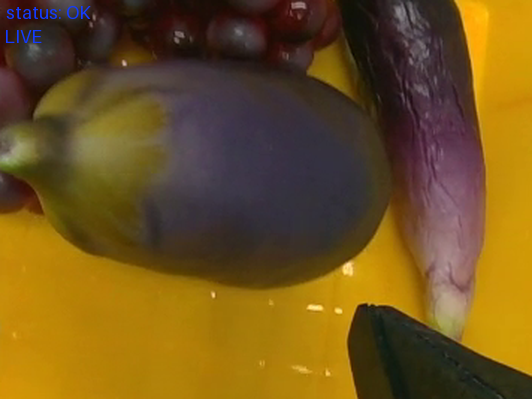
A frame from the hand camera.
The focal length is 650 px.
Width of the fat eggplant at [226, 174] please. 5.6 cm
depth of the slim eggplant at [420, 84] 24.0 cm
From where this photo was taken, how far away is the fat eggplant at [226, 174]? 15.4 cm
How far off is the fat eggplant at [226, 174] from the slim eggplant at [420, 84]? 12.3 cm
